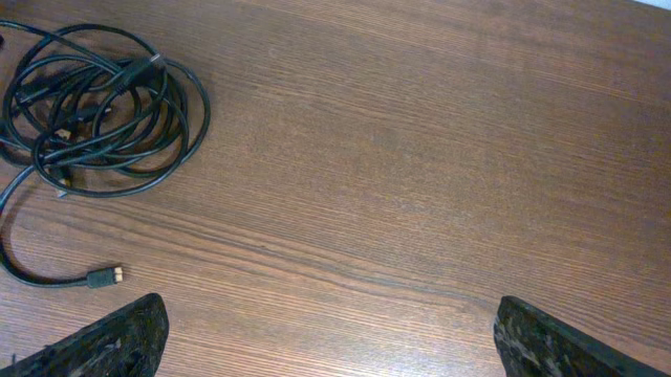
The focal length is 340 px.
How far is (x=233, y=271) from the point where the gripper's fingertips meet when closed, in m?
0.23

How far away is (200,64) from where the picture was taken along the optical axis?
347mm

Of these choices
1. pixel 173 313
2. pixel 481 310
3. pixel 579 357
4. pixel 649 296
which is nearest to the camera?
pixel 579 357

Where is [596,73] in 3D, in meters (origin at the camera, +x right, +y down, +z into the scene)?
(0.317, -0.137, 0.406)

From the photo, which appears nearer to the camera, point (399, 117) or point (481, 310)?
point (481, 310)

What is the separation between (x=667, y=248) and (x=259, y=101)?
461 mm

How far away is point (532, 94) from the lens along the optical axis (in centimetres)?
38.8

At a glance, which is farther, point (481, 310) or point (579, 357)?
point (481, 310)

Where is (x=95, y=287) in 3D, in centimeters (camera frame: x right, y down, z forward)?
(-19.8, 8.4, 28.3)

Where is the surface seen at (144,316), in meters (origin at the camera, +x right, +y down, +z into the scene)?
(-0.047, 0.032, 0.084)

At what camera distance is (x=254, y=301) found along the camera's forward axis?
0.30 m

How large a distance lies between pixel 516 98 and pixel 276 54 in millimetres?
272

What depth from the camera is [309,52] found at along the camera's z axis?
36.5 centimetres

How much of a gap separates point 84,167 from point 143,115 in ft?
0.23

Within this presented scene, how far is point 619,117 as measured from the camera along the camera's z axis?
0.40 meters

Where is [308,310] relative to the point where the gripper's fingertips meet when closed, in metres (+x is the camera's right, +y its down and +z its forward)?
(-0.021, 0.075, 0.210)

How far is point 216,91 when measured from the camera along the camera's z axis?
0.34 metres

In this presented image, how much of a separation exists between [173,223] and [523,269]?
34.1 cm

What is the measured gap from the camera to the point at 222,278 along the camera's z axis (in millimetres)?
303

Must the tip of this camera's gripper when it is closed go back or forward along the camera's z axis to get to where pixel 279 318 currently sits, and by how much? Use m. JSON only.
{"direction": "forward", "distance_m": 0.206}

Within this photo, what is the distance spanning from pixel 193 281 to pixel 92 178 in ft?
0.44

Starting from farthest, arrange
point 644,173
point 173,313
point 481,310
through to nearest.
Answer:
point 644,173, point 481,310, point 173,313

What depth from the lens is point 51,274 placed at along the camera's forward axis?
0.942 ft

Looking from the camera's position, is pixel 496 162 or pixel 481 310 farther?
pixel 496 162

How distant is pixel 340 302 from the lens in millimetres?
310

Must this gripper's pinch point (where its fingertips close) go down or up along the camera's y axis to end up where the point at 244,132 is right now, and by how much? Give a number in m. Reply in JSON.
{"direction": "up", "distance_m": 0.089}

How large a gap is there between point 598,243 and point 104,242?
48.4cm
